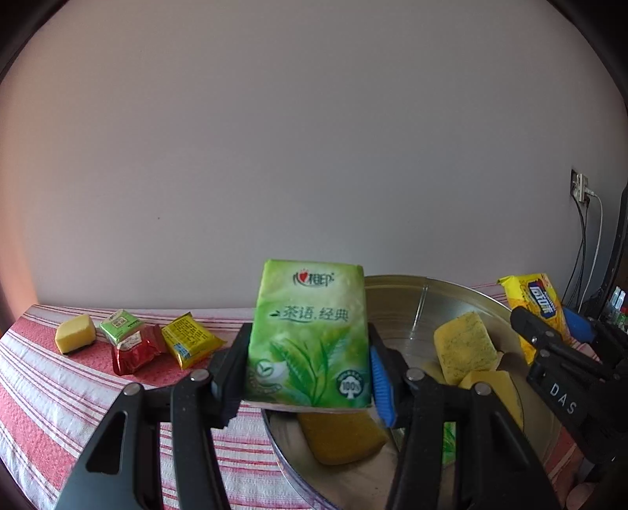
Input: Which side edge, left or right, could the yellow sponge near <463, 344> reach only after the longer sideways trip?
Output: Left.
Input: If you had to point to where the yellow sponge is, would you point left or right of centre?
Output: Right.
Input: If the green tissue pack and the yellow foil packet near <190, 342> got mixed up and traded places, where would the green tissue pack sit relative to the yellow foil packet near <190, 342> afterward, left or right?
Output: Left.
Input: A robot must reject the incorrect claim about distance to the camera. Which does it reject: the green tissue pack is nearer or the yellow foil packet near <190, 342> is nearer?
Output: The yellow foil packet is nearer.
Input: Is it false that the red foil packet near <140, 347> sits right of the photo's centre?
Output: Yes.
